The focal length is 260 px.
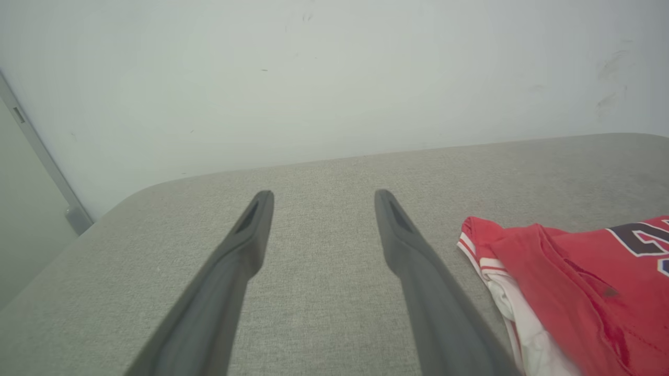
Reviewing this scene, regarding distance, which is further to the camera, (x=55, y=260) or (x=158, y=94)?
(x=158, y=94)

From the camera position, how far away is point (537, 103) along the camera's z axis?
0.627 m

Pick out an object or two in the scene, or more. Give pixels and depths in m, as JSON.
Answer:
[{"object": "garment", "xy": [569, 292], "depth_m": 0.156}]

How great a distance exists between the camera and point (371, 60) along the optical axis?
564 millimetres

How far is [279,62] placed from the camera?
56.1cm

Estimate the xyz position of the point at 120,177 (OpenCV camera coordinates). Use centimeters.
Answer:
(-59.2, -0.5, 68.7)

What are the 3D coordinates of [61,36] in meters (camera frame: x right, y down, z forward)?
(-0.599, -0.313, 0.516)

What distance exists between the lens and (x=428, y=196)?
33.3 centimetres

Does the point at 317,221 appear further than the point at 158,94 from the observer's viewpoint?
No

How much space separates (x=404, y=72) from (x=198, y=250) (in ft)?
1.766

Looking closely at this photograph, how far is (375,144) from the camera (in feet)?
2.159

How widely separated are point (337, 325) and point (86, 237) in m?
0.403

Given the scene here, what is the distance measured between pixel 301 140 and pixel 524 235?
0.523 metres

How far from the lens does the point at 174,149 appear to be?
0.651m

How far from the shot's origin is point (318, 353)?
188mm

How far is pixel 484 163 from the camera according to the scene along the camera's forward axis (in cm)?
40.3

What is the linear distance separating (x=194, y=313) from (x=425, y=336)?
0.056m

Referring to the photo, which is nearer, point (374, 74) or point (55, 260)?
point (55, 260)
